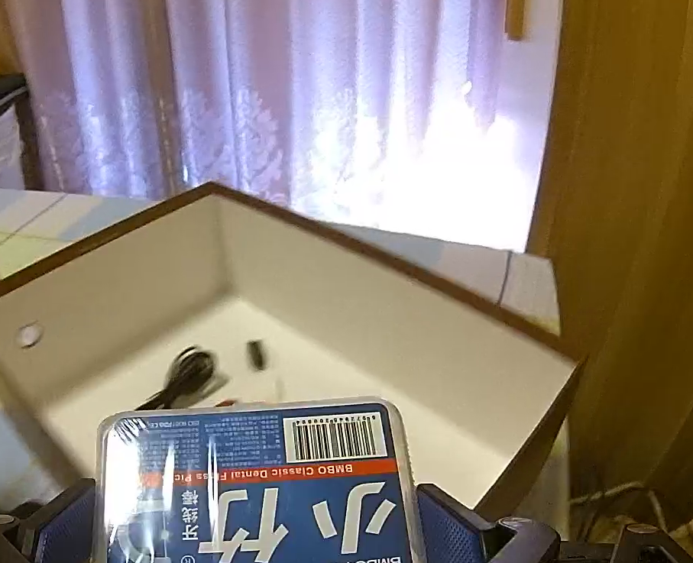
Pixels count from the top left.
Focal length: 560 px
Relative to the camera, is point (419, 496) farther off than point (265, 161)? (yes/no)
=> No
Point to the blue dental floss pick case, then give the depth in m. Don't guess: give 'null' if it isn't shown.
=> (259, 505), 0.114 meters
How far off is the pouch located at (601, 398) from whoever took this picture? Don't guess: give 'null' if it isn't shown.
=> null
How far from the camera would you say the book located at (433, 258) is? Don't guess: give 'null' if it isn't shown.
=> null
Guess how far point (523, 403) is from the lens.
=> 0.363 meters, roughly.
